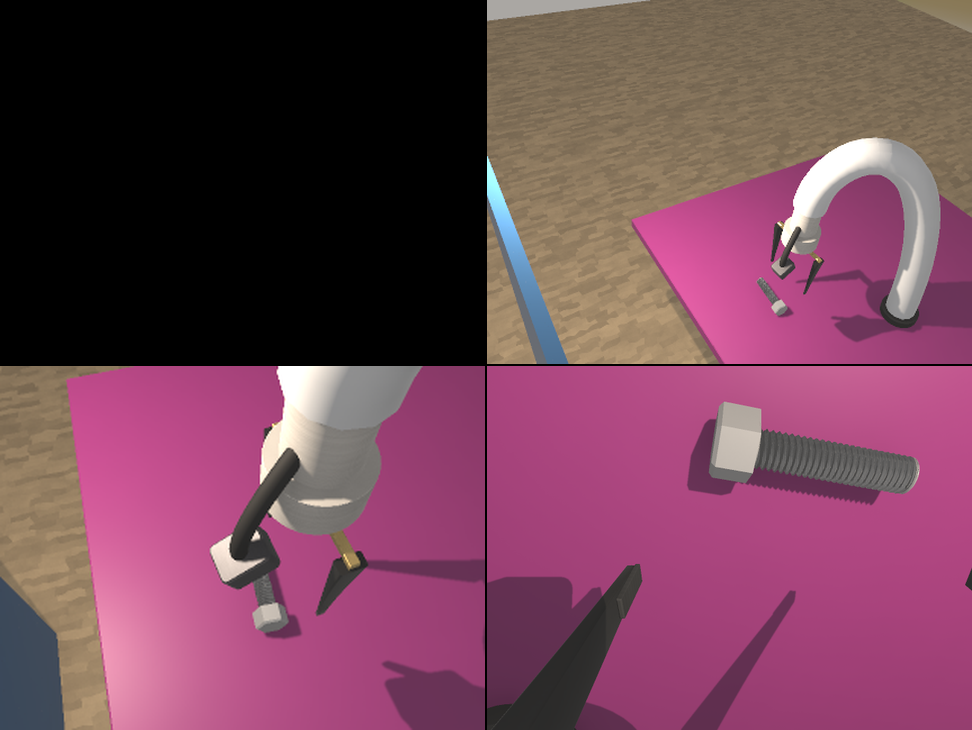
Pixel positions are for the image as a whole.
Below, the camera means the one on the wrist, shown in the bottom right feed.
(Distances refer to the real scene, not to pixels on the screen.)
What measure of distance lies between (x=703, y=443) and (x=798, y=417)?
0.052 meters

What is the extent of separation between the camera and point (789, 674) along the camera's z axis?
0.254 meters

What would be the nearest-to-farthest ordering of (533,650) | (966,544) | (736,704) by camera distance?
(966,544) → (533,650) → (736,704)

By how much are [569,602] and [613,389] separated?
13.5 cm

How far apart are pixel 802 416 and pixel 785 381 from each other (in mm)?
19

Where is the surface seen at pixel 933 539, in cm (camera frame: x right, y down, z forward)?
(13.0, -0.5, 20.7)

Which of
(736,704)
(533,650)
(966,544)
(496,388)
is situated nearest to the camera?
(496,388)

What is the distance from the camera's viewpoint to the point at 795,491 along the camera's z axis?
0.615 feet

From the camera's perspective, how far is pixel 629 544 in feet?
0.647

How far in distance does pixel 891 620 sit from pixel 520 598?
0.255m

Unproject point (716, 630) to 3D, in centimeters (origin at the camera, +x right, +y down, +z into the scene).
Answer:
(-0.9, 5.9, 23.1)

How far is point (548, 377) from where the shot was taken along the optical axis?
6.12 inches

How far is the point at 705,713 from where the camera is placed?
26.9 centimetres

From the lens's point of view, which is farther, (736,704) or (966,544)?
(736,704)

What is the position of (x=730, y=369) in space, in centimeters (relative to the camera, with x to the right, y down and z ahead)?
(0.1, -8.7, 15.8)

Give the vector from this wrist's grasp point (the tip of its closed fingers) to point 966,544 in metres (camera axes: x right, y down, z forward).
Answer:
(0.128, -0.011, 0.101)

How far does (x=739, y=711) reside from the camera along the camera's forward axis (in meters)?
0.271

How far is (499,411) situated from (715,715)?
257 mm

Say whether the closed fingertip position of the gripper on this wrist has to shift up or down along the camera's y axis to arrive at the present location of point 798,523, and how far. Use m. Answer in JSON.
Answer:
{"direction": "up", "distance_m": 0.024}

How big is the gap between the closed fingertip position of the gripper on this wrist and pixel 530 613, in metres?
0.193

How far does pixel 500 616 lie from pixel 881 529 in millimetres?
254

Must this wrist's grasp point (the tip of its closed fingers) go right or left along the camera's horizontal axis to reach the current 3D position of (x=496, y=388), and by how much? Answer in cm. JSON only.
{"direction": "left", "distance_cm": 13.8}

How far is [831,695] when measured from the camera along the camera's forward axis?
0.267 metres

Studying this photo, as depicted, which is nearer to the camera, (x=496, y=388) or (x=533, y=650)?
(x=496, y=388)

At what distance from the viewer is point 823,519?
196mm

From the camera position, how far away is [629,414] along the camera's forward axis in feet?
0.541
